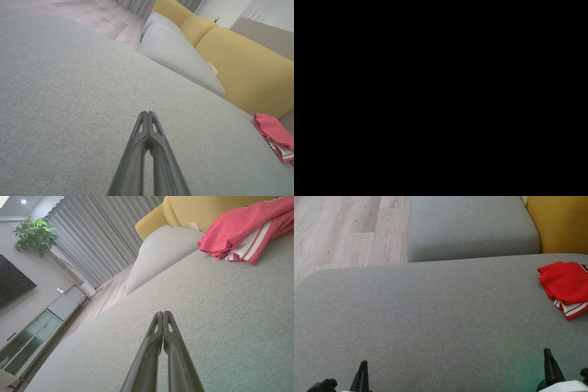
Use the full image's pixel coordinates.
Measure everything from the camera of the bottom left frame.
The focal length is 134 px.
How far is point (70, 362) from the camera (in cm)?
35.5
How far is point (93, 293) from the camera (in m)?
3.46
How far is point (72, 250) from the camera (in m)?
3.60
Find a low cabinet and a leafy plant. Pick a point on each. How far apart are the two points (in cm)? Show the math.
Low cabinet: pixel (39, 329), depth: about 189.1 cm
Leafy plant: pixel (33, 233), depth: about 252.2 cm
Difference across the image: about 191.9 cm
Depth difference = 252.2 - 189.1 = 63.1 cm
Total distance = sqrt(difference across the image^2 + depth difference^2) = sqrt(191.9^2 + 63.1^2) = 202.0 cm
